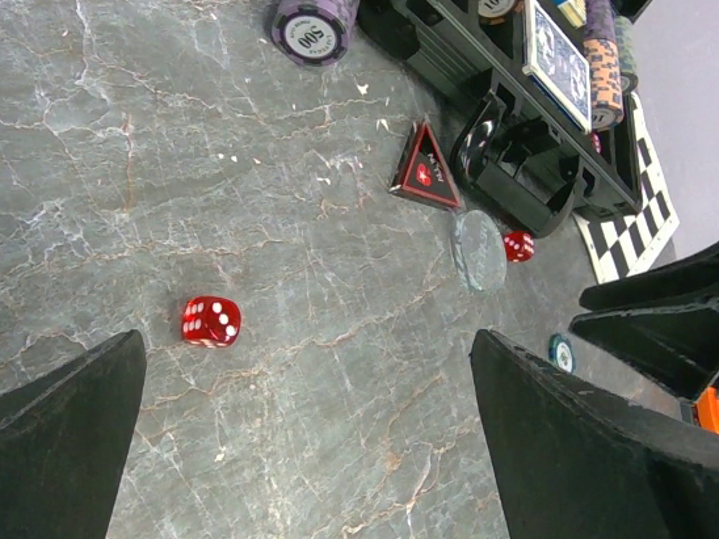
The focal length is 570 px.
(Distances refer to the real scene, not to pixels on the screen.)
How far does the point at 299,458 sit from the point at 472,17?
27.8 centimetres

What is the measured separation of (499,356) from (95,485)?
0.295ft

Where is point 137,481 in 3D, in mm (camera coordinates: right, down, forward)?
(-81, 77, 199)

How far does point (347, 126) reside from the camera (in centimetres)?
32.7

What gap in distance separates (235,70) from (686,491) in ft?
0.85

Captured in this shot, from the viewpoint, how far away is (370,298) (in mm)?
313

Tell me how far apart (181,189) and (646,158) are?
2.314ft

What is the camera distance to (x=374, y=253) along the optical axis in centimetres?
32.3

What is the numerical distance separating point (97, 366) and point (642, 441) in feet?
0.32

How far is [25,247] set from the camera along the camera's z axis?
0.19 m

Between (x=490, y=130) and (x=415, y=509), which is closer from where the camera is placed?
(x=415, y=509)

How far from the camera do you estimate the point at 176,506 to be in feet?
0.68

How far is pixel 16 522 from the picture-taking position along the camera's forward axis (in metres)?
0.08

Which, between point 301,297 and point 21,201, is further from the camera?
point 301,297

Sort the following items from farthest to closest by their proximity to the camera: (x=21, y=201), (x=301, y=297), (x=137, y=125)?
(x=301, y=297)
(x=137, y=125)
(x=21, y=201)

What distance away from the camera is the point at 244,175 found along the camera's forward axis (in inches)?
10.40

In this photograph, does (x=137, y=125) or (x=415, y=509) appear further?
(x=415, y=509)

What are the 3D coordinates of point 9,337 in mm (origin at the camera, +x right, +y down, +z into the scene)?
(-115, 22, 177)

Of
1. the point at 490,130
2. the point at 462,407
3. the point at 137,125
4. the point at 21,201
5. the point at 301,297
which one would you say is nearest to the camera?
the point at 21,201

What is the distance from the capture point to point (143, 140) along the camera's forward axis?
0.23m

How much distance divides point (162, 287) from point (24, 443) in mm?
143

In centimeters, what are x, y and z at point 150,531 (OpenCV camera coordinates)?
(-7.6, 9.5, 19.9)

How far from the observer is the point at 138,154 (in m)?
0.23
